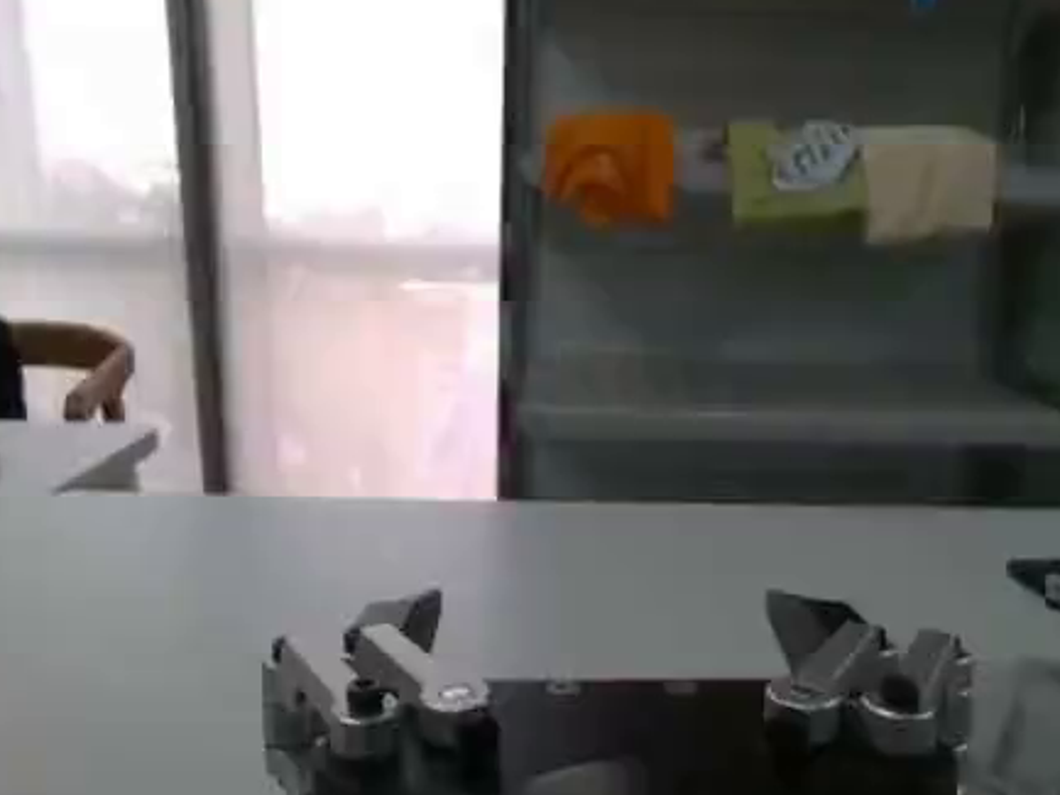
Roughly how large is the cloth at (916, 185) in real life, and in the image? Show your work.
True size ≈ 19.2 cm
Edge pixels: (867, 185), (997, 185)
Size in the image = 997 − 867 = 130 px
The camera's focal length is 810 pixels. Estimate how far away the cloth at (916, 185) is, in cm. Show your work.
Depth = focal length × true size ÷ size in the image = 810 × 19.2 ÷ 130 = 119.6 cm
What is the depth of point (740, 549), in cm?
59.3
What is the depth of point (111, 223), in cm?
177.9
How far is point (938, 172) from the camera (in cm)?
114.3
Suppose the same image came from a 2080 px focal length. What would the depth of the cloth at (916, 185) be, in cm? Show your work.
Depth = focal length × true size ÷ size in the image = 2080 × 19.2 ÷ 130 = 307.2 cm
